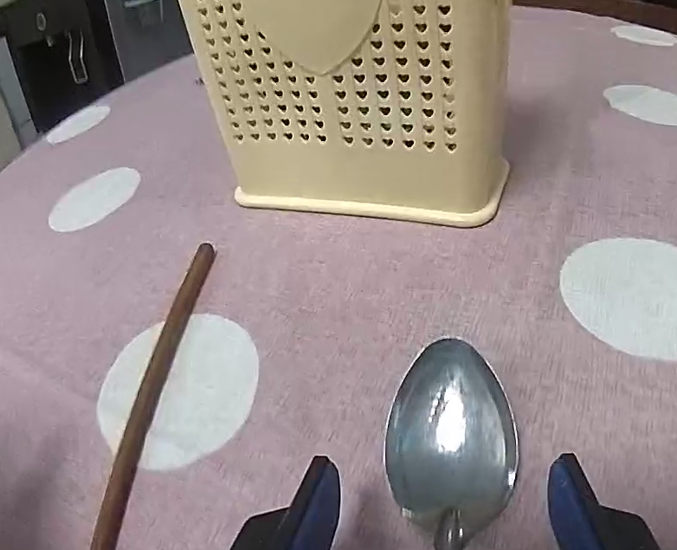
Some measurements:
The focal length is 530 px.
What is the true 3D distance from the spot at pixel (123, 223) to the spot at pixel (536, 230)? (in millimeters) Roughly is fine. About 220 mm apart.
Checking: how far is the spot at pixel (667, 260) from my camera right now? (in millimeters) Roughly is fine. It's about 191 mm away.
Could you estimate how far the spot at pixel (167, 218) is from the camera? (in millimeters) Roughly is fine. The camera is 281 mm from the spot at pixel (167, 218).
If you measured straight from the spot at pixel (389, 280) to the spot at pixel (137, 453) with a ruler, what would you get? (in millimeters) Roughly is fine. 115 mm or so.
